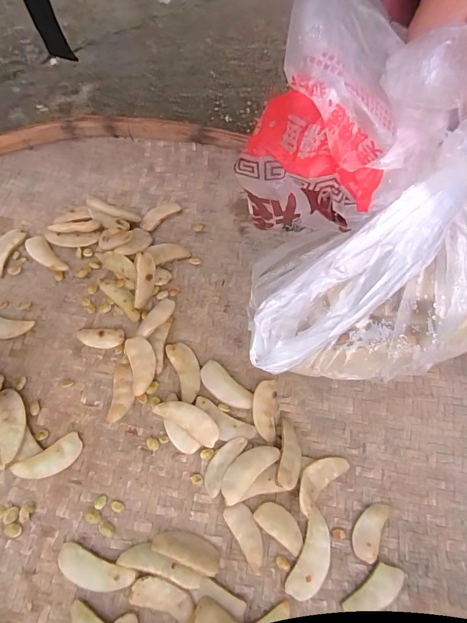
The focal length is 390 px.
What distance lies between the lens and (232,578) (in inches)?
14.02

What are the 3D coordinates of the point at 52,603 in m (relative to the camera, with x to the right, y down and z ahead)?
(-0.156, 0.253, 0.342)

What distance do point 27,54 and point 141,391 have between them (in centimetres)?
65.7

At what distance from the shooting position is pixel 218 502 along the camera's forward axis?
382 millimetres

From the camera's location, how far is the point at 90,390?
41.9 cm

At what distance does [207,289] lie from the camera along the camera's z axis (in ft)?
1.561

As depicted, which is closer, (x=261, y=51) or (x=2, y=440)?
(x=2, y=440)

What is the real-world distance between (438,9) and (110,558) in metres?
0.447

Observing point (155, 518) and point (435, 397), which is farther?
point (435, 397)

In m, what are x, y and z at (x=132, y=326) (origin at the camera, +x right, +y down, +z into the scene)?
(-0.115, 0.017, 0.450)

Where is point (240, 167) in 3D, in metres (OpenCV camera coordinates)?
(0.003, -0.071, 0.194)

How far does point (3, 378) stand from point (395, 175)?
0.427 meters

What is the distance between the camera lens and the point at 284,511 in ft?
1.225

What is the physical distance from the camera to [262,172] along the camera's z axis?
0.191 metres

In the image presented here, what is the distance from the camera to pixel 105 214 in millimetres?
506

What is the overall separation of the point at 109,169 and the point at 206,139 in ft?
0.481

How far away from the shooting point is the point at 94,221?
0.501 meters

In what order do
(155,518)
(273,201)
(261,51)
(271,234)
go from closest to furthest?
(273,201), (155,518), (271,234), (261,51)

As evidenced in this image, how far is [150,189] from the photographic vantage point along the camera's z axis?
54.6 cm

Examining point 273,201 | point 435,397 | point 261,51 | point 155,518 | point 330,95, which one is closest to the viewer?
point 330,95

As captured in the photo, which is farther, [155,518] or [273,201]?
[155,518]

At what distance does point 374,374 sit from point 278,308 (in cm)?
10.7

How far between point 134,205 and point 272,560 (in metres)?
0.445
